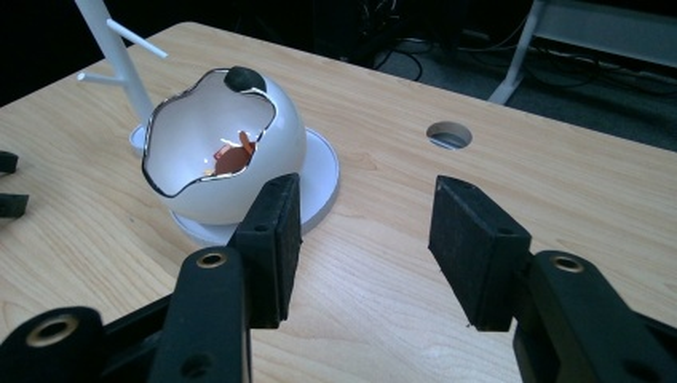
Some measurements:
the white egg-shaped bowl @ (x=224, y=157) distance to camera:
31.2 cm
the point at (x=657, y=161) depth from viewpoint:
34.8 cm
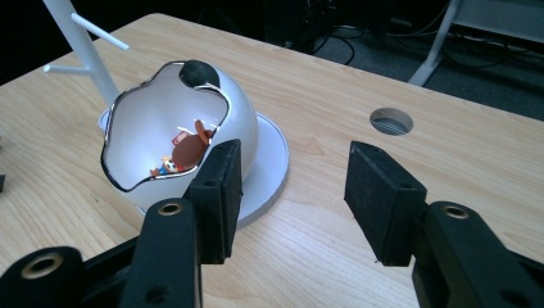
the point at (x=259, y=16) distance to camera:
144.0 cm
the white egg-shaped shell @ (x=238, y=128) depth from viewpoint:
20.2 cm
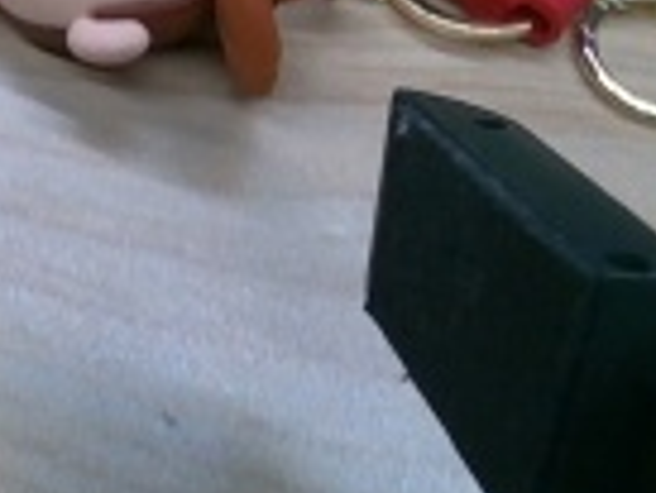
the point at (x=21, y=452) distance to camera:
12.5 cm
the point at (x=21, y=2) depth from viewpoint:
13.9 cm
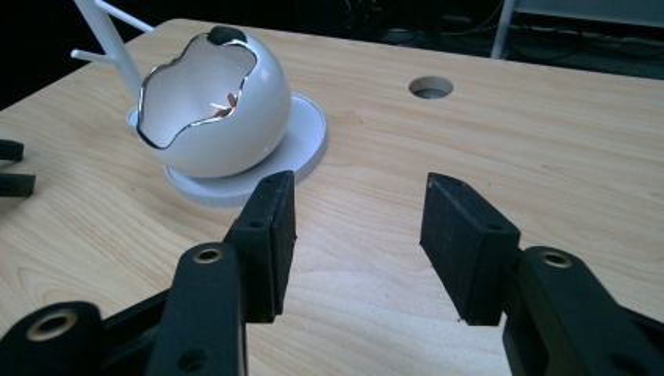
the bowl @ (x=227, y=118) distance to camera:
24.1 cm
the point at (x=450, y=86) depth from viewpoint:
39.7 cm
